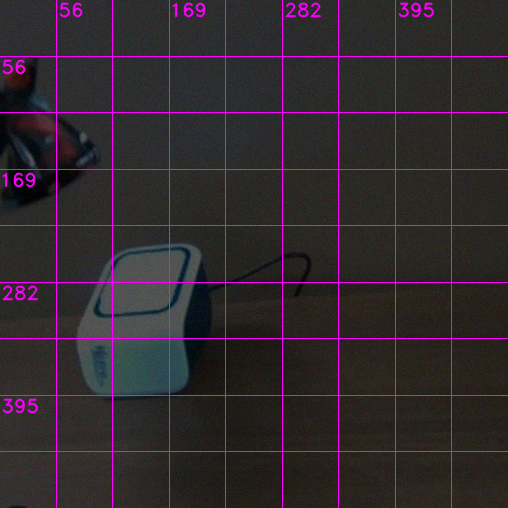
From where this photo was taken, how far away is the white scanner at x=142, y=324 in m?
0.490 m.

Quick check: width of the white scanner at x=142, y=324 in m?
0.101 m.

